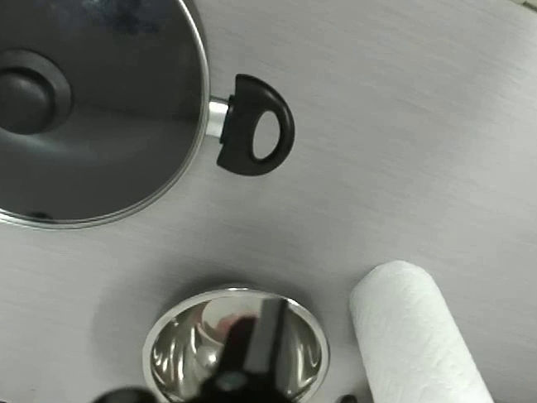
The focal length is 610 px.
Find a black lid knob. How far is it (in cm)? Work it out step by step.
Pixel: (20, 102)
Edges: (26, 50), (26, 135)
Span in pixels = 135 − 50 = 85 px
Actual span ≈ 6.0 cm
Depth = focal length × actual span ÷ span in pixels = 610 × 6.0 ÷ 85 = 43.1 cm
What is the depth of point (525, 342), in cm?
68.9
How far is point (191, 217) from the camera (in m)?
0.580
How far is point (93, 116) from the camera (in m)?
0.471
